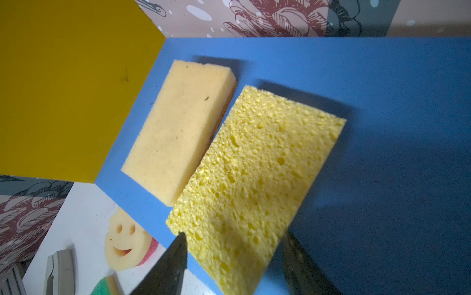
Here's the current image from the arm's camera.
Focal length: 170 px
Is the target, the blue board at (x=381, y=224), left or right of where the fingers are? right
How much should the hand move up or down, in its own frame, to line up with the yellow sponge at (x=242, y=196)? 0.5 inches up
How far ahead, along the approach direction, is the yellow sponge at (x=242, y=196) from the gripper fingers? around 0.8 inches
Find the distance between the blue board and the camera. around 3.5 inches
